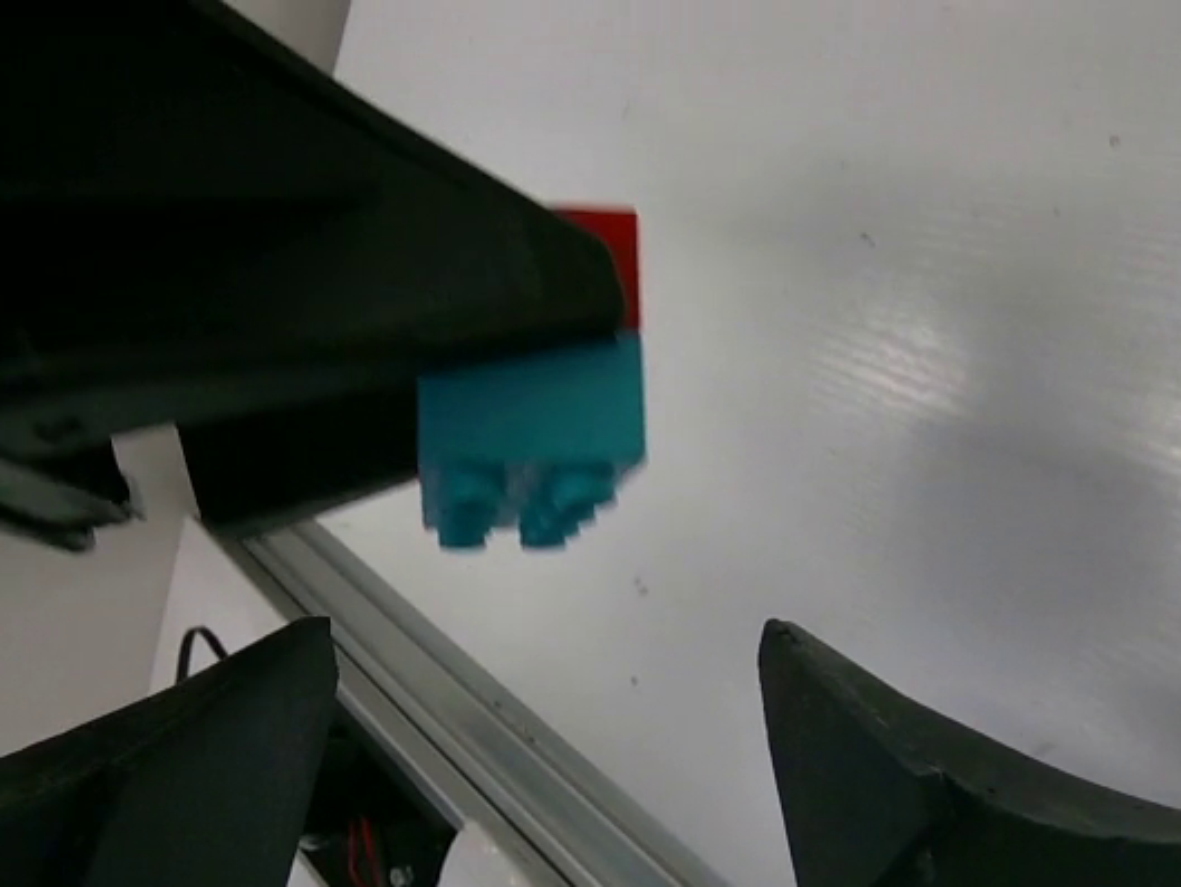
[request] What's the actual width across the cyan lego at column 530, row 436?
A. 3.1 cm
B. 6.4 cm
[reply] A. 3.1 cm
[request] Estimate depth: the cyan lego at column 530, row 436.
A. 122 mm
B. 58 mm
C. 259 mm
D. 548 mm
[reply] A. 122 mm
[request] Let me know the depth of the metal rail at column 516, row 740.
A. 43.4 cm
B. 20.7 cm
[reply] A. 43.4 cm
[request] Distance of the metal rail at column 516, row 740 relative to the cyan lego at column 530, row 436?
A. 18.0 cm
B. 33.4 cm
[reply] B. 33.4 cm
